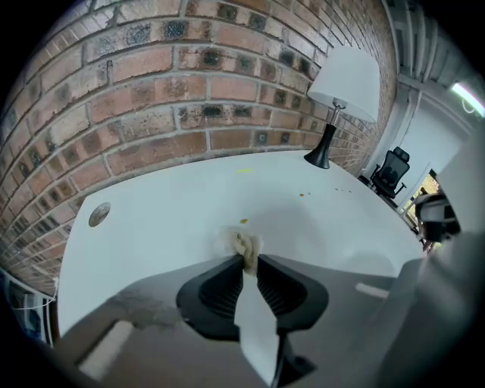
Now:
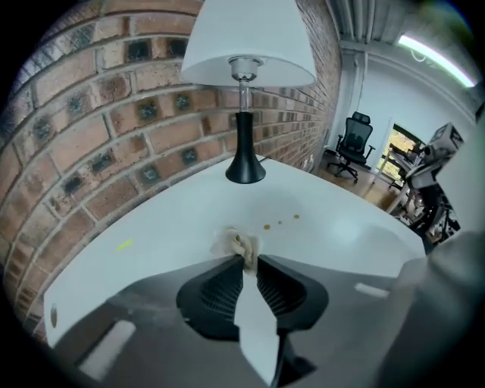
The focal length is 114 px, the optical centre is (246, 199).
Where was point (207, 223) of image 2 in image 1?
[304, 177]
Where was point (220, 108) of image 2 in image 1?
[310, 115]
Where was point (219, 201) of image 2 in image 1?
[307, 170]
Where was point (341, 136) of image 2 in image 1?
[378, 166]
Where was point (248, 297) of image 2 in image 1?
[334, 212]
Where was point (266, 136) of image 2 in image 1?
hidden
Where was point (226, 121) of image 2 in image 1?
[310, 125]
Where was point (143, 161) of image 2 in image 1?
[263, 126]
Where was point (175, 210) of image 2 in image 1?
[279, 165]
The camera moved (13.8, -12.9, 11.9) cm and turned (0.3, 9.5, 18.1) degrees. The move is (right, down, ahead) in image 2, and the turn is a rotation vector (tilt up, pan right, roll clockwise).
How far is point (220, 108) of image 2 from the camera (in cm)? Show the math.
In image 1: (310, 115)
Lens distortion: too large to triangulate
Depth ≈ 24.5 cm
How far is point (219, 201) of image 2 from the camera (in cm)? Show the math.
In image 1: (307, 170)
Lens distortion: too large to triangulate
Depth ≈ 20.5 cm
